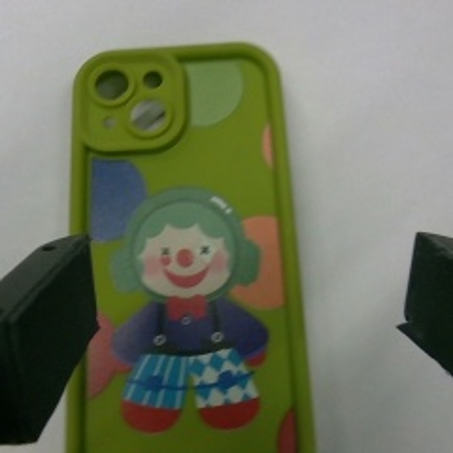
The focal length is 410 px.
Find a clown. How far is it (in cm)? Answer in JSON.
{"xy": [193, 338], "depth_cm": 13.2}
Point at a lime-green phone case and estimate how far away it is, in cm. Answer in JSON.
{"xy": [189, 382], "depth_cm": 12.9}
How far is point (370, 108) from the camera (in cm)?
15.9
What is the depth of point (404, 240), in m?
0.15
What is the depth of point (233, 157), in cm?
14.5
